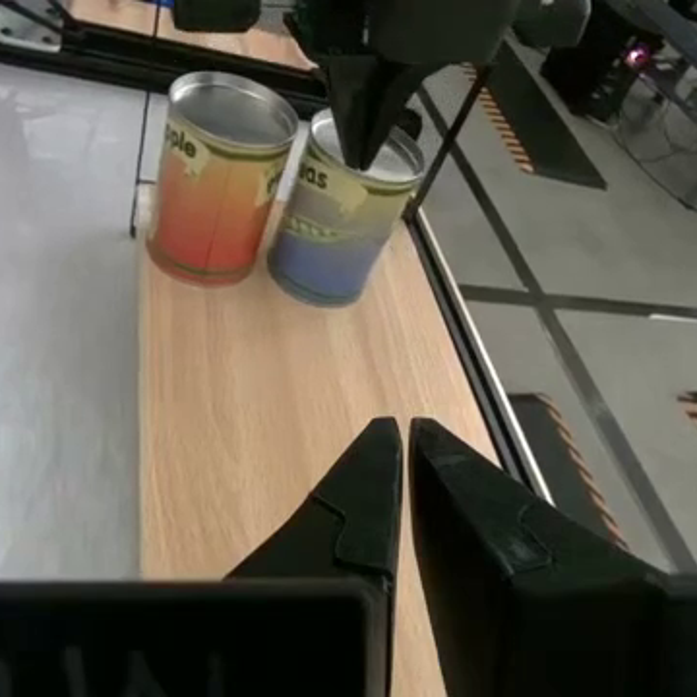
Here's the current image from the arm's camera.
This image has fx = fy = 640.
[request] If I want a cropped picture showing the orange can at (206,179) without the blue-and-yellow can at (335,210), should I cut from the left or right side?
[reply] right
[request] For an arm entering from the left edge of the camera's view, which of the blue-and-yellow can at (335,210) or the orange can at (206,179) is first in line?
[reply] the orange can
